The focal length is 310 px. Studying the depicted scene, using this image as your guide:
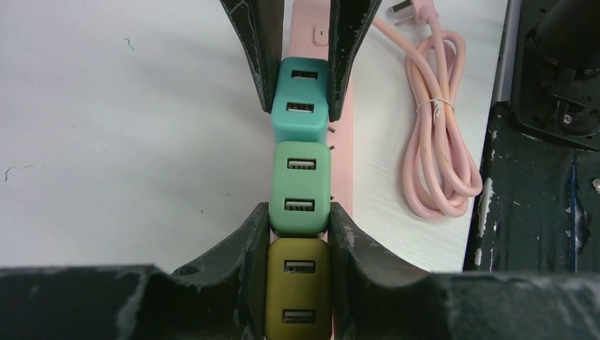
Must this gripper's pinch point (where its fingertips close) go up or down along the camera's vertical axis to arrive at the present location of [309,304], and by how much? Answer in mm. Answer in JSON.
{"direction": "down", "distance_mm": 30}

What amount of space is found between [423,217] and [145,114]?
0.22 metres

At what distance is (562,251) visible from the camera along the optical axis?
7.99 inches

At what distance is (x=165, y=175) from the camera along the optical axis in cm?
21.3

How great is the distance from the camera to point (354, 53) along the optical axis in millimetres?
114

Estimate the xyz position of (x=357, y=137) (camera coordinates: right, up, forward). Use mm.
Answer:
(40, 26, 234)

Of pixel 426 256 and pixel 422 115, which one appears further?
pixel 422 115

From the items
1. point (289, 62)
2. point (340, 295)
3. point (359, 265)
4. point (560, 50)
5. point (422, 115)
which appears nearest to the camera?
point (359, 265)

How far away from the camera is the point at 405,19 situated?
29.1cm

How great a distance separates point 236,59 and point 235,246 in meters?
0.21

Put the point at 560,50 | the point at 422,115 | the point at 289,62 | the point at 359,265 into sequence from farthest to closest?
the point at 560,50 > the point at 422,115 > the point at 289,62 > the point at 359,265

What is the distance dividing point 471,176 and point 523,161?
58mm

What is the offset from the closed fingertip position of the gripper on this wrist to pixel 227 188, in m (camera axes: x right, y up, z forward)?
(-0.051, 0.006, 0.062)

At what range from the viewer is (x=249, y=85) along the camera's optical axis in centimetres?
25.1

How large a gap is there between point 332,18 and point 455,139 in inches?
6.12

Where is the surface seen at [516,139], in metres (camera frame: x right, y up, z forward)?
(0.168, 0.025, 0.240)

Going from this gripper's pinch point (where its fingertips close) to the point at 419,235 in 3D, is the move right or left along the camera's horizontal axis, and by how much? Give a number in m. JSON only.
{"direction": "right", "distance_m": 0.079}

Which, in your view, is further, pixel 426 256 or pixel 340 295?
pixel 426 256

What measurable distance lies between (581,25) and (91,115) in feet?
1.25

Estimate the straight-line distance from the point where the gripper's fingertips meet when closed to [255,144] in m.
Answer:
0.09

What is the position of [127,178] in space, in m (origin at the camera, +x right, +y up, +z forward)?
(-0.122, -0.005, 0.210)

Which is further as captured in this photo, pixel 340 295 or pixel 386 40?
pixel 386 40

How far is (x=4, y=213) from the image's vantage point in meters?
0.20

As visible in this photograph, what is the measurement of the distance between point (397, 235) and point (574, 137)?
16.6 cm

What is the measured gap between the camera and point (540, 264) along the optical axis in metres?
0.20

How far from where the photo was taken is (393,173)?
0.22 meters

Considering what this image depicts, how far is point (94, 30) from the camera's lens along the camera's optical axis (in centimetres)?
26.9
